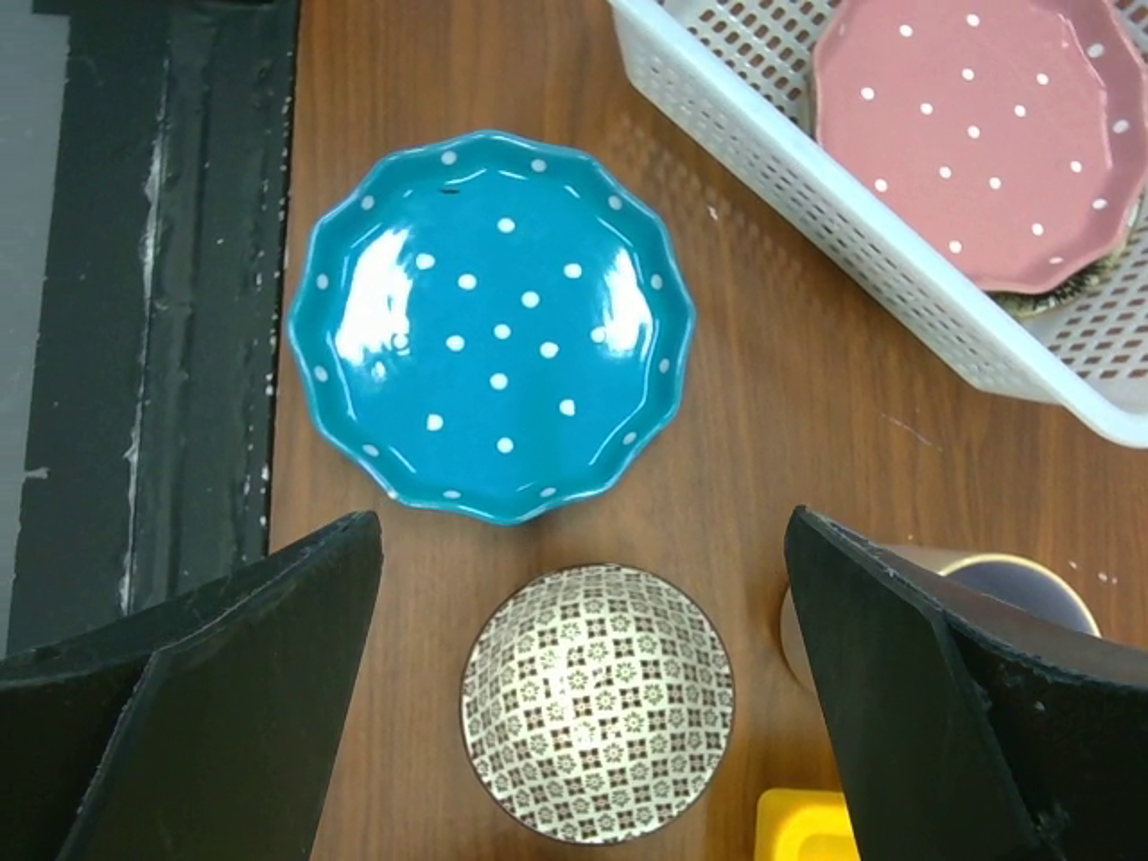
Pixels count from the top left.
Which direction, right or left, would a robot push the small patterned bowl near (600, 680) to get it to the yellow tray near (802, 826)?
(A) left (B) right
B
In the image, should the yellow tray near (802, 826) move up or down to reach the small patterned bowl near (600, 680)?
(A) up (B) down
A
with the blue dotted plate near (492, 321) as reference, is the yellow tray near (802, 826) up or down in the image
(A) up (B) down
B
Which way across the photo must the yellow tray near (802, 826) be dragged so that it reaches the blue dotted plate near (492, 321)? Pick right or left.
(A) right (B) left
B
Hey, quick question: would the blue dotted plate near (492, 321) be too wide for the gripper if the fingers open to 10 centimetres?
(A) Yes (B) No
A
